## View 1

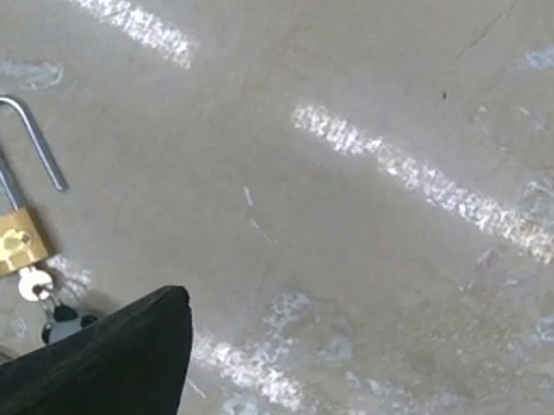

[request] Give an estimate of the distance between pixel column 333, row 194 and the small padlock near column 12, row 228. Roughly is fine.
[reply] Approximately 15 centimetres.
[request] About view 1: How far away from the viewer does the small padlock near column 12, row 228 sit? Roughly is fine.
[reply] About 34 centimetres from the camera.
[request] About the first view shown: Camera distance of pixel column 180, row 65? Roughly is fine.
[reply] That's 33 centimetres.
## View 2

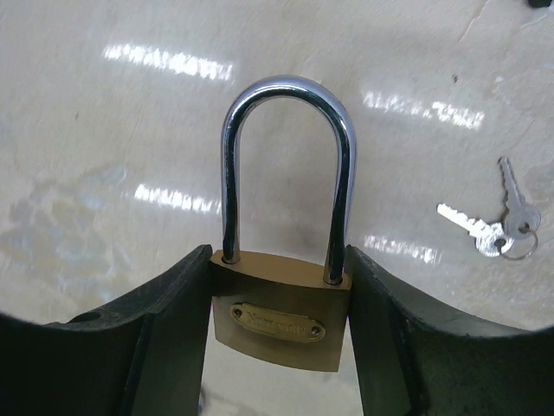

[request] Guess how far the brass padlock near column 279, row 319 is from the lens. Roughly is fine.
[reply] I'd estimate 12 centimetres.
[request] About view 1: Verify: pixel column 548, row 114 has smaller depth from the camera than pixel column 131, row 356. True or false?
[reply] false
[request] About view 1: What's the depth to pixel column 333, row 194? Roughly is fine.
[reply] Somewhere near 33 centimetres.
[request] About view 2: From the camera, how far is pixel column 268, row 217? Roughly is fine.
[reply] About 20 centimetres.
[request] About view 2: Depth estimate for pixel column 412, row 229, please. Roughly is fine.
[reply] About 19 centimetres from the camera.
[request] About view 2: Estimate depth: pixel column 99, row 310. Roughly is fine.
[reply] I'd estimate 8 centimetres.
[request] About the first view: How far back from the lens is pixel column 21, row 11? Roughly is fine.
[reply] Somewhere near 34 centimetres.
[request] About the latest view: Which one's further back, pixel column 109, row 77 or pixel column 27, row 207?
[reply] Probably pixel column 27, row 207.
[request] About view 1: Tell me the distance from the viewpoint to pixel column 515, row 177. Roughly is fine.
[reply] About 32 centimetres.
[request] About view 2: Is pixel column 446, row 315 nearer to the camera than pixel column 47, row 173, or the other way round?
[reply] Pixel column 446, row 315 is in front.
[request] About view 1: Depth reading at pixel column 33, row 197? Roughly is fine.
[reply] About 35 centimetres.
